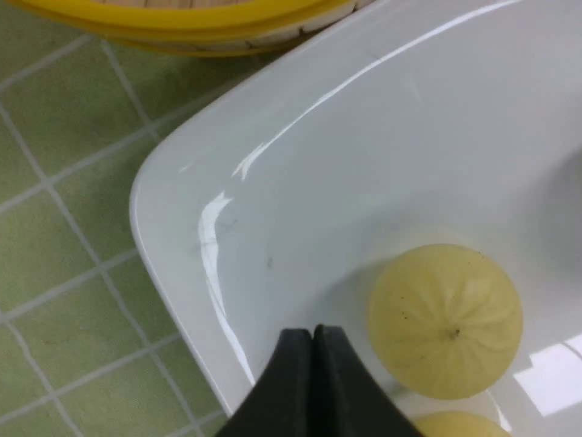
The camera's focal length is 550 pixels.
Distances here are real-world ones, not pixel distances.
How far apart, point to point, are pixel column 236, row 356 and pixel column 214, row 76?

About 4.3 inches

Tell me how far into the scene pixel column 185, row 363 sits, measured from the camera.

About 9.2 inches

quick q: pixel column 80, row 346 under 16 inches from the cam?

Yes

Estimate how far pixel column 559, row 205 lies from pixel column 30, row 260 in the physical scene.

About 8.3 inches

